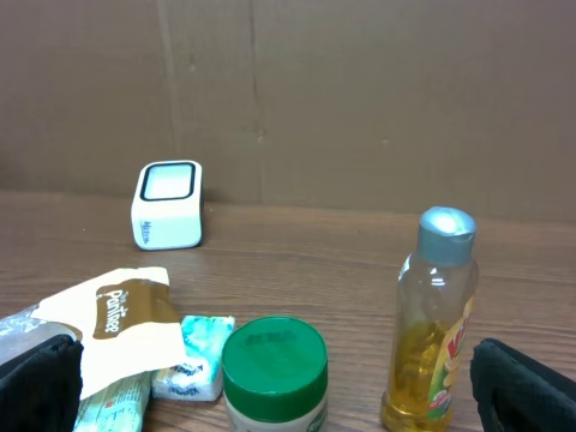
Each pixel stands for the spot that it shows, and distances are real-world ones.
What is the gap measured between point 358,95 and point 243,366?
0.437 metres

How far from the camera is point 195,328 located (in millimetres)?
338

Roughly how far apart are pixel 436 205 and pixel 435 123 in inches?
5.02

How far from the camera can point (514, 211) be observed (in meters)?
0.577

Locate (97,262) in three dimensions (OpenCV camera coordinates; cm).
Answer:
(-24.5, 6.0, 49.9)

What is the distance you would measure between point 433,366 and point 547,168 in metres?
0.435

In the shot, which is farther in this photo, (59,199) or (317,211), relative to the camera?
(59,199)

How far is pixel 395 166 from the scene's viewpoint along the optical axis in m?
0.586

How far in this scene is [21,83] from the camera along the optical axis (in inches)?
26.39

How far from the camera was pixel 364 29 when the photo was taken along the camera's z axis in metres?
0.515

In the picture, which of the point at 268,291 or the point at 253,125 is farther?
the point at 253,125

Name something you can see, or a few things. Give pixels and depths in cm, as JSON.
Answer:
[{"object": "teal packet", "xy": [195, 354], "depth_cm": 31.8}, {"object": "white barcode scanner", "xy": [167, 204], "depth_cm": 50.9}, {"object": "green-lidded jar", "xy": [276, 371], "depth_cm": 22.2}, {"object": "small oil bottle", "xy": [433, 325], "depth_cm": 23.0}]

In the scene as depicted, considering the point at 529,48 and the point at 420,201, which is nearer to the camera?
the point at 529,48

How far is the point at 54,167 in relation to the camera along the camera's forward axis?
732 millimetres

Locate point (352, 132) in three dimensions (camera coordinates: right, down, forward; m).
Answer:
(0.095, -0.124, 0.578)

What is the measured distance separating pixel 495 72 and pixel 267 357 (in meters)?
0.477

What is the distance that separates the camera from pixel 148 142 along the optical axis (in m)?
0.660

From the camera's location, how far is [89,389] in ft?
0.848
